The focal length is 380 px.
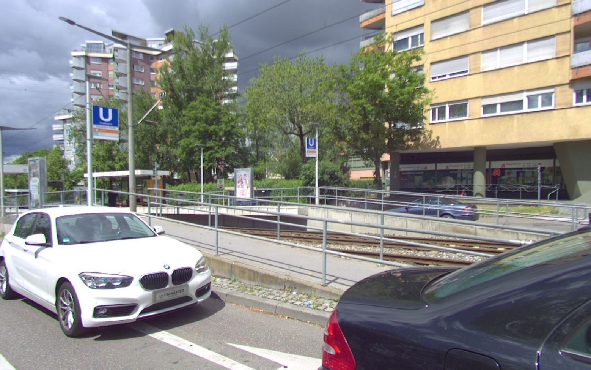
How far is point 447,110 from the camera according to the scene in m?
26.0

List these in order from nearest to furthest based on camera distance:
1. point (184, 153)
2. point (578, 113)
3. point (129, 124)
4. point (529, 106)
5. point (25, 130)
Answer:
point (129, 124) < point (578, 113) < point (529, 106) < point (25, 130) < point (184, 153)

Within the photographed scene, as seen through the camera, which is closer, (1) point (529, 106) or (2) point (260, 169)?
(1) point (529, 106)

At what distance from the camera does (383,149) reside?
24265mm

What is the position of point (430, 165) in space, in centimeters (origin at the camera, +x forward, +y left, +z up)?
(3004, -1046, 148)

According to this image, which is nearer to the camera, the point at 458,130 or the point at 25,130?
the point at 458,130

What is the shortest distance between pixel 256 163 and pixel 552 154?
4455 centimetres

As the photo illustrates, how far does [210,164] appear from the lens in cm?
4857

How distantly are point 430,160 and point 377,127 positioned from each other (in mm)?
9324

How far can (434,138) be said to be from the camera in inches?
1040

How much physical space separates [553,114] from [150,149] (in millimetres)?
48604

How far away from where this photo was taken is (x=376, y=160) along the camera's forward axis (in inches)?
1043

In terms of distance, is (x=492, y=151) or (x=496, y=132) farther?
(x=492, y=151)

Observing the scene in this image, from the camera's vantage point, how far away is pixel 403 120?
78.5ft

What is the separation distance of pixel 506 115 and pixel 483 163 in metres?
3.26

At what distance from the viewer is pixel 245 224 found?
19926 mm

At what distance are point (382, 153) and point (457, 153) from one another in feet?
22.3

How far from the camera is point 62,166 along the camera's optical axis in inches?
2700

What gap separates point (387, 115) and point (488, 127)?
20.6 ft

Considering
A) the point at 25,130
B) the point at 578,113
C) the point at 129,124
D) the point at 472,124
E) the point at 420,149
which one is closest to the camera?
the point at 129,124

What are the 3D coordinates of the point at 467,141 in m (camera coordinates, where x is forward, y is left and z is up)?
(24.99, -11.03, 2.68)

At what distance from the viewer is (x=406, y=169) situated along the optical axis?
3119 centimetres

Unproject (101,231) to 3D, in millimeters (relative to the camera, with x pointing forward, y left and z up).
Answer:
(5794, 3051, -712)
